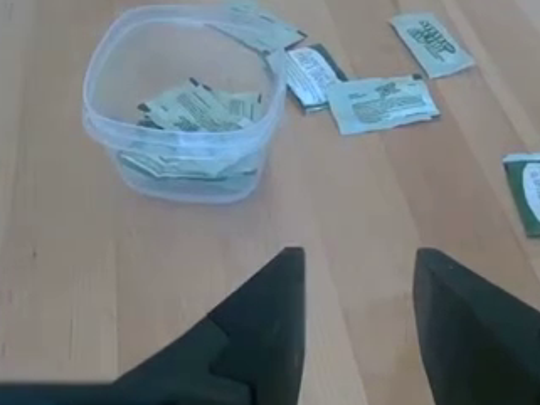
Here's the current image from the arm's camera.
Prompt: Find which of the spot at pixel (95,36) and the spot at pixel (209,264) lies farther from the camera.
(A) the spot at pixel (209,264) (B) the spot at pixel (95,36)
Response: B

Prompt: Depth reading at the cup @ (185,103)?
(A) 25.3cm (B) 5.5cm (C) 11.8cm (D) 2.6cm
Response: A

Prompt: Report the depth value at the spot at pixel (24,125).
(A) 29.2cm (B) 6.3cm (C) 13.5cm (D) 2.9cm
Response: A

